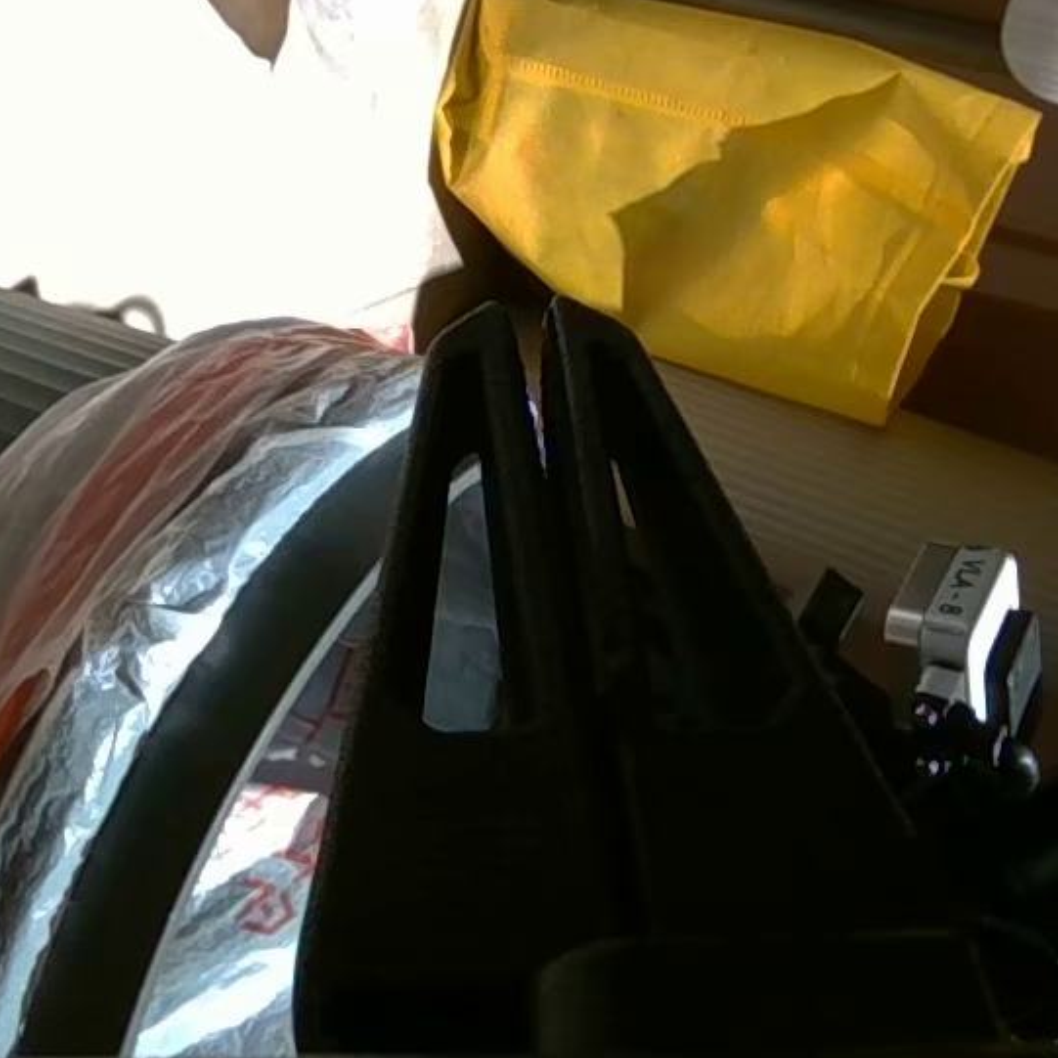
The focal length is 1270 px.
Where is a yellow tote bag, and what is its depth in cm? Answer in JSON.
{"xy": [732, 190], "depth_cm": 76.4}
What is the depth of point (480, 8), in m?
0.788
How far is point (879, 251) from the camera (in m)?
0.742
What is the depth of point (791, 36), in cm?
71.9
